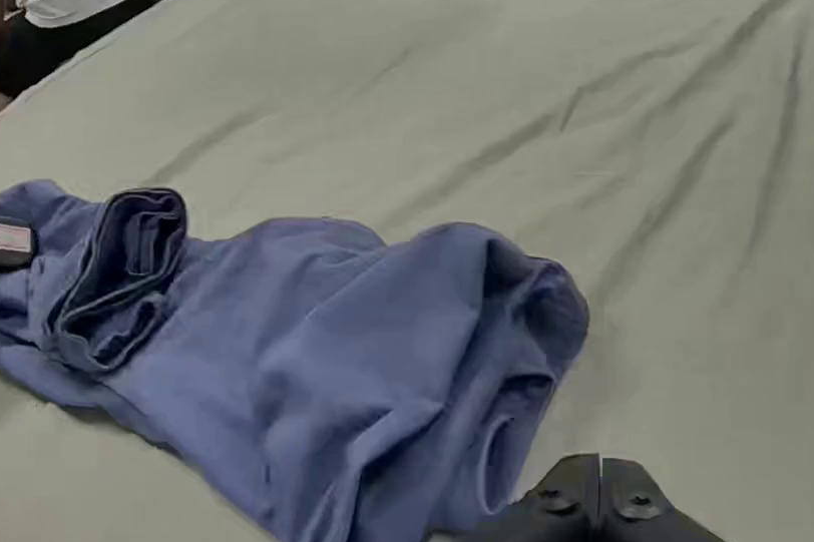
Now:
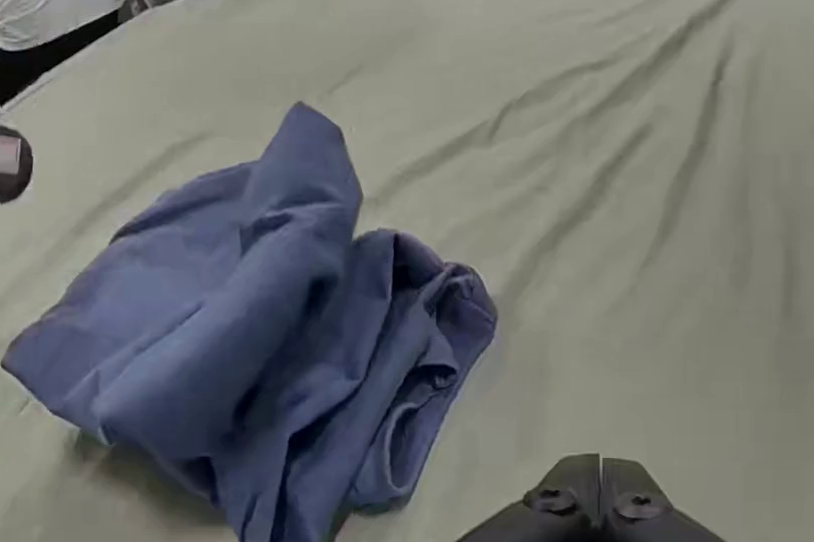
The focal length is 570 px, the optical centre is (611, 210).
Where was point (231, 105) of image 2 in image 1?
[280, 84]
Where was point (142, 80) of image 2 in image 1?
[184, 57]
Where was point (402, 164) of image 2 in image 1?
[470, 152]
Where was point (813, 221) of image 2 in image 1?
out of view
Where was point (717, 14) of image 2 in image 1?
[785, 1]
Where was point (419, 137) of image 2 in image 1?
[487, 121]
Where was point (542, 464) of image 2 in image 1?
hidden
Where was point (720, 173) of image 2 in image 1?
[808, 169]
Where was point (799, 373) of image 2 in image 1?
out of view
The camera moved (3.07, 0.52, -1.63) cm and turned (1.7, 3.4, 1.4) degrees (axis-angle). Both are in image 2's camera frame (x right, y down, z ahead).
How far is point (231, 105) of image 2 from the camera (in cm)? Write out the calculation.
Same point in image 1: (280, 84)
Lens distortion: too large to triangulate
Estimated depth: about 49.7 cm
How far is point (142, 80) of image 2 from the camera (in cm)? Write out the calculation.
Same point in image 1: (184, 57)
Lens distortion: too large to triangulate
Estimated depth: about 62.4 cm
